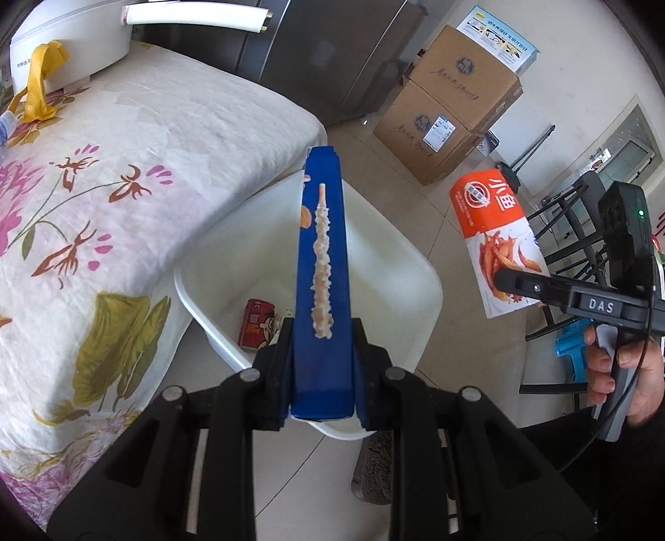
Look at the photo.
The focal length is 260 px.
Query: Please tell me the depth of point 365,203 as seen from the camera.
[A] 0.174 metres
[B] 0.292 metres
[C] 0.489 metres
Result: B
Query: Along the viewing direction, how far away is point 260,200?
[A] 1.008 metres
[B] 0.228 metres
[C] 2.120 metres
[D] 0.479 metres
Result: B
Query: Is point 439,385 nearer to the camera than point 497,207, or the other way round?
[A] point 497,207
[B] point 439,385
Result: A
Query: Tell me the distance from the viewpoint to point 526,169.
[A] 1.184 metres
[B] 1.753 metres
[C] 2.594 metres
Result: B
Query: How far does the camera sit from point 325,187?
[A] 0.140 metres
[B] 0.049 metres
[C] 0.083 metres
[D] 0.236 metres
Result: A
